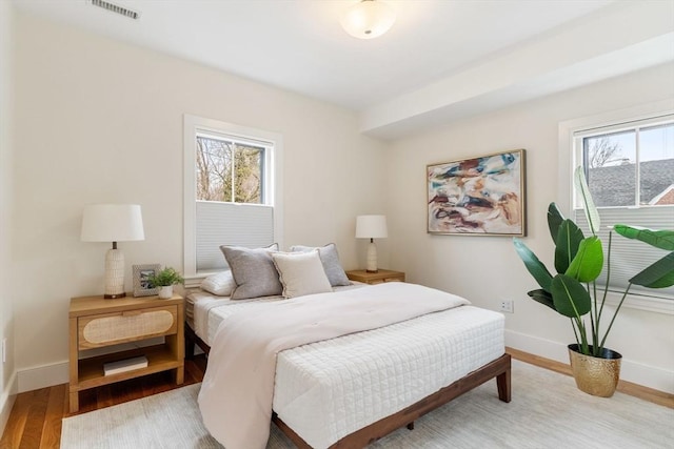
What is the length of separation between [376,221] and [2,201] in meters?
3.14

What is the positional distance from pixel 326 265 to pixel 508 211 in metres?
1.83

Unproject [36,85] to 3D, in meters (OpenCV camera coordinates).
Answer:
(-2.14, -0.99, 2.36)

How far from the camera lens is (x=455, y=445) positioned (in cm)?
178

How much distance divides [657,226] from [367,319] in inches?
90.5

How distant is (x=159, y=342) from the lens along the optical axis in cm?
281

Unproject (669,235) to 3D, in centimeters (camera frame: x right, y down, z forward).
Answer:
(199, 6, 199)

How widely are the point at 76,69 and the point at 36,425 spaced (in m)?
2.41

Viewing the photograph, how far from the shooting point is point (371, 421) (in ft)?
4.77

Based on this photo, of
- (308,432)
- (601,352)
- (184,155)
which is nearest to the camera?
(308,432)

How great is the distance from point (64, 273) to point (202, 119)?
1.65 meters

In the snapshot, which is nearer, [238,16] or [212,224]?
[238,16]

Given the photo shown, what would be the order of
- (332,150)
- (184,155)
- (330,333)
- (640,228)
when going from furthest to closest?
(332,150), (184,155), (640,228), (330,333)

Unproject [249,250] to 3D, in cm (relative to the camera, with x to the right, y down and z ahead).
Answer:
(-74, 22, 280)

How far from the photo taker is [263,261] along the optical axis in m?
2.76

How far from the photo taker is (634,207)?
254 centimetres

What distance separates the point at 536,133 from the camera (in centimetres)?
307

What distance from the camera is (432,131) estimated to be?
13.0 ft

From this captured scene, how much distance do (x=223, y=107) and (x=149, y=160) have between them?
0.86 meters

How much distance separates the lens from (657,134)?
2479 millimetres

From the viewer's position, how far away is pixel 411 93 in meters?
3.53

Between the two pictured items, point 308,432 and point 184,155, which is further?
point 184,155

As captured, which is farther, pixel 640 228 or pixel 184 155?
pixel 184 155
